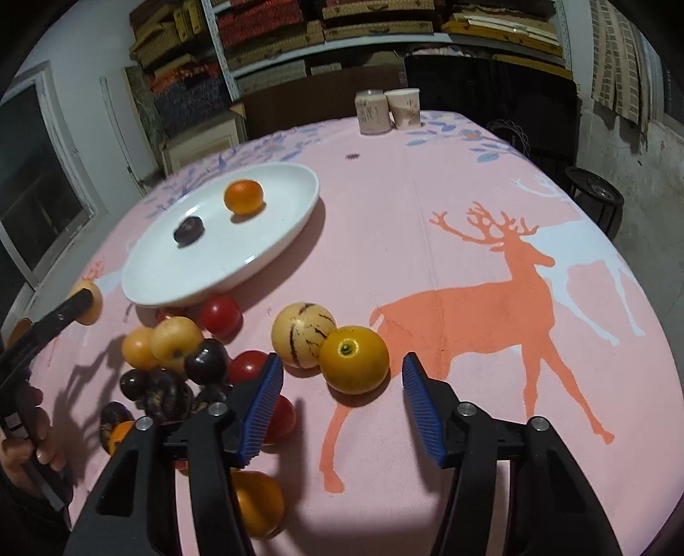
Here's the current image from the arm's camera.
How far is pixel (335,160) to pixel (129,273)?
A) 0.337 metres
B) 0.540 metres
C) 0.210 metres
D) 0.866 metres
A)
Say which is more distant from the camera: pixel (200,299) or pixel (546,320).
A) pixel (546,320)
B) pixel (200,299)
B)
Which is farther out, pixel (335,160) or pixel (506,402)?
A) pixel (506,402)
B) pixel (335,160)
B)
